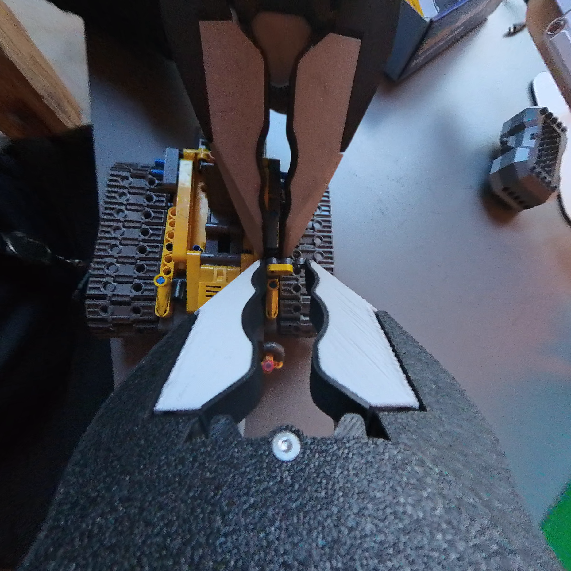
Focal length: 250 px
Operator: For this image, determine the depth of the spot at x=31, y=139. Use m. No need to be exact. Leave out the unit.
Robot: 0.30
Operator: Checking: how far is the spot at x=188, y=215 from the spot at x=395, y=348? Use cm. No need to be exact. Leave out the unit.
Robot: 14
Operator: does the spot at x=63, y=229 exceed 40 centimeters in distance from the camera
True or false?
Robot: false
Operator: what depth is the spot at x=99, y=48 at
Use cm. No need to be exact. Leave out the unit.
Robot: 24
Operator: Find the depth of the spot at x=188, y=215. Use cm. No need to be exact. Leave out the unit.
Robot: 15
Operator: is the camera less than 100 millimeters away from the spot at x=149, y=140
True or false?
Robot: false
